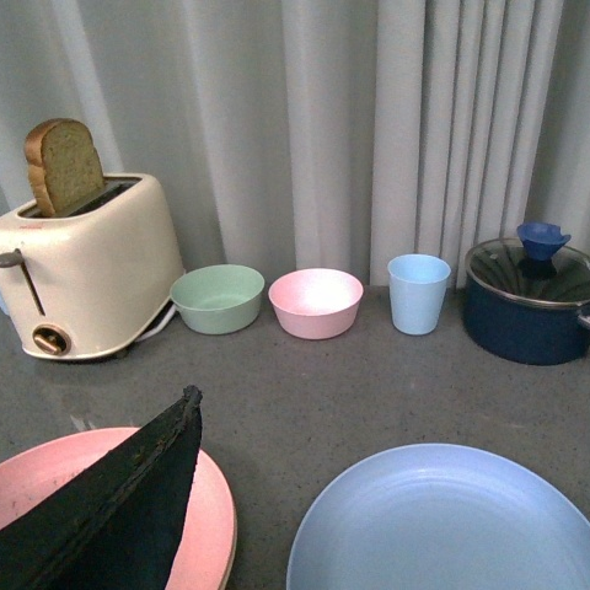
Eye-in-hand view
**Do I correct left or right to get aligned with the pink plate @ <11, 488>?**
left

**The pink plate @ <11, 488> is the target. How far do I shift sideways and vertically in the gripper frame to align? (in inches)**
11.0 in left and 9.6 in down

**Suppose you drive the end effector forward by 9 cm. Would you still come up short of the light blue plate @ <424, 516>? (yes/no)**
yes

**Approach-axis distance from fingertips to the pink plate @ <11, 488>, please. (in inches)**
roughly 6.9 in

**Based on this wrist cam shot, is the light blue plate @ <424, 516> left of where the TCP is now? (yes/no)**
no

